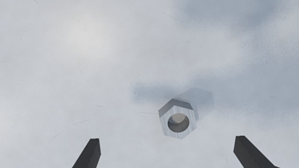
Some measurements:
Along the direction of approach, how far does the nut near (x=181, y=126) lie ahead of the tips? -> 0.072m.
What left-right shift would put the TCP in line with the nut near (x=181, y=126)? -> Right by 0.022m.
